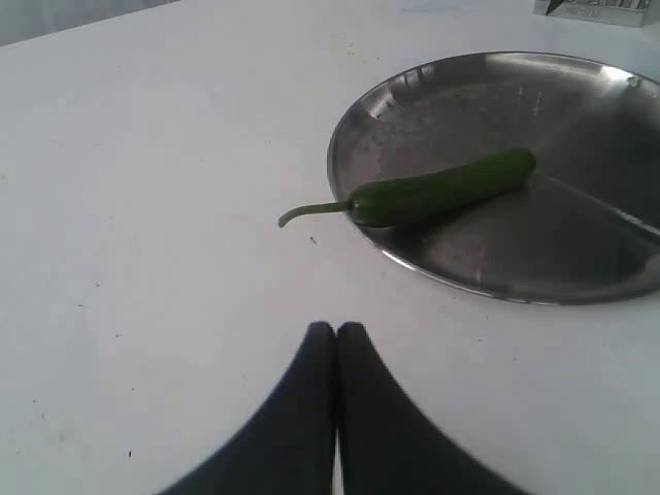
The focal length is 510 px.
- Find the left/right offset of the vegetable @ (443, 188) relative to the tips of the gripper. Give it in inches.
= right 2.6
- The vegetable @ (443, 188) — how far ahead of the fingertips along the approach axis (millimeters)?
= 189
